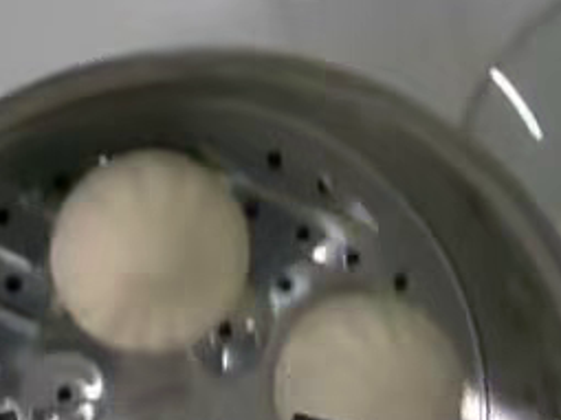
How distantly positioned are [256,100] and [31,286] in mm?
115

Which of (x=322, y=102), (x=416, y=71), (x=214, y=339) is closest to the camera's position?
(x=322, y=102)

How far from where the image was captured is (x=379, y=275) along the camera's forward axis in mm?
325

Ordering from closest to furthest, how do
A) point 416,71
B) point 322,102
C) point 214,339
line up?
1. point 322,102
2. point 214,339
3. point 416,71

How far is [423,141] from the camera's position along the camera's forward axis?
25.1 cm

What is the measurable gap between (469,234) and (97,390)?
16.0cm

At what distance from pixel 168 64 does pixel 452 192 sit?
121 millimetres

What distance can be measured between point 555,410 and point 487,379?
0.04 m

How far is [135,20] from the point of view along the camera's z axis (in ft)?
1.45

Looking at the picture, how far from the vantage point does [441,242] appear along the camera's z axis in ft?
1.08

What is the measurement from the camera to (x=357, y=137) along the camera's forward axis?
0.30m

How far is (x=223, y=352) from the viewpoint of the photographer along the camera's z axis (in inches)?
12.00

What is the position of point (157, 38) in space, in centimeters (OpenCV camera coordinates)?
(-7.6, -10.4, 44.7)

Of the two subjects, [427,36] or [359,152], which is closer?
[359,152]

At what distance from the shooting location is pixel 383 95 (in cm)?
24.2

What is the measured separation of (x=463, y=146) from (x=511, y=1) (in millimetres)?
309

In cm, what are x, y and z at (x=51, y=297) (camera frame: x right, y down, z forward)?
(-9.1, 3.5, 28.0)

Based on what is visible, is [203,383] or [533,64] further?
[533,64]

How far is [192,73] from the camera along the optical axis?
22.5 centimetres

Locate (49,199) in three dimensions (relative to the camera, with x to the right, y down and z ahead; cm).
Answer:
(-9.1, -0.5, 27.9)

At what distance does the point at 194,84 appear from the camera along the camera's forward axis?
25.7 centimetres

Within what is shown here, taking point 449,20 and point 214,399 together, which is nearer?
point 214,399

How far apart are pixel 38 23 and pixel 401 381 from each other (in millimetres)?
291
